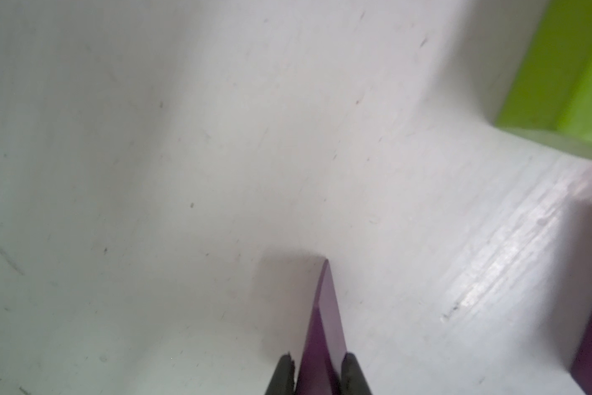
[request] Where in the image do you see a purple wedge, and how far from the camera (in cm)?
[reply] (325, 344), 8.4 cm
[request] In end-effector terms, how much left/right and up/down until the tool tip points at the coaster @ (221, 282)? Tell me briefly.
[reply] I can't see the coaster here.
